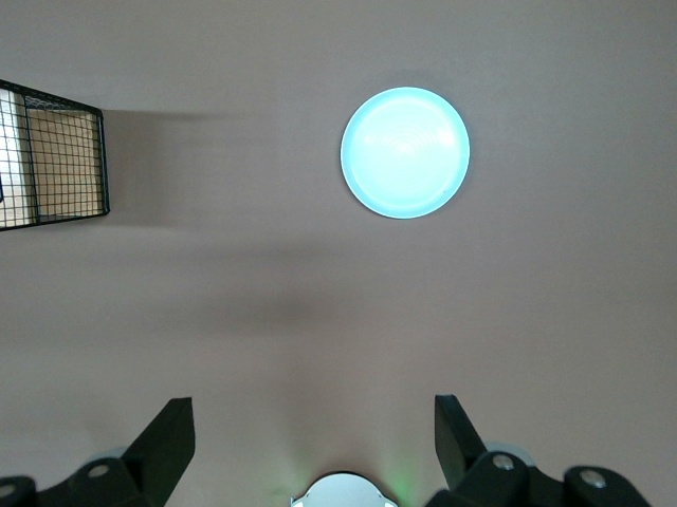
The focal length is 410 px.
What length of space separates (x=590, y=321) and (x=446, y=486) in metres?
0.372

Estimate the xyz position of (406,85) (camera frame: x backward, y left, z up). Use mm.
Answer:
(-586, -94, 245)

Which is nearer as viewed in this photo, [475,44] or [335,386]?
[475,44]

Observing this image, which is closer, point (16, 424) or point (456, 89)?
point (456, 89)

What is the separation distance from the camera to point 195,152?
61.3 cm

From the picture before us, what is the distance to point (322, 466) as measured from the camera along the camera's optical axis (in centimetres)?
71.0

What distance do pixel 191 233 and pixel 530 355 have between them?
573mm

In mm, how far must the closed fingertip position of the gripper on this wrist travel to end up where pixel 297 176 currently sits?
488

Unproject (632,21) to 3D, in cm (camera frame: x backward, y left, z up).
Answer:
(-56.0, -40.0, 32.2)

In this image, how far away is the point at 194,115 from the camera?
1.975 ft

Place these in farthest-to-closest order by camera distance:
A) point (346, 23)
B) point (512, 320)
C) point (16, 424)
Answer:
point (16, 424) > point (512, 320) > point (346, 23)

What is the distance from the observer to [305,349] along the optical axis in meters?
0.668

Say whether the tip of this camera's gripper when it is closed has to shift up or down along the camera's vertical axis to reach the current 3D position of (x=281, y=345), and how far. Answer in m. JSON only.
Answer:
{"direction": "down", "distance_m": 0.088}

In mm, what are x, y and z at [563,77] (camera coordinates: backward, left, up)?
(-576, -315, 253)

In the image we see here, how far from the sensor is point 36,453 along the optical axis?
0.720 metres

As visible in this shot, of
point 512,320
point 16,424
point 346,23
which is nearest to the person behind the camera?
point 346,23

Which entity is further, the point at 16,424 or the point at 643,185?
the point at 16,424

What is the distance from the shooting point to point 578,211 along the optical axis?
61.2 cm

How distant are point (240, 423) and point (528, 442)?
49.0 cm

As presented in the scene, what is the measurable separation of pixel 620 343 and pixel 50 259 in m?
0.925

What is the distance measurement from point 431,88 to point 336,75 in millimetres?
136

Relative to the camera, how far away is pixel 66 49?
589 millimetres

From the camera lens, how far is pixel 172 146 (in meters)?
0.611

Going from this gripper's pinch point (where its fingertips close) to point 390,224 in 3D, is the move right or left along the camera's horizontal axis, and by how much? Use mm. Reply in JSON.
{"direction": "right", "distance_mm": 86}

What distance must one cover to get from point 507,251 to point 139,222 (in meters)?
0.572

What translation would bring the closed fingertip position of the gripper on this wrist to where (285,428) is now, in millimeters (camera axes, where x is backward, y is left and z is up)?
(-534, 85, -237)

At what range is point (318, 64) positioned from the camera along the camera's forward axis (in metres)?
0.584
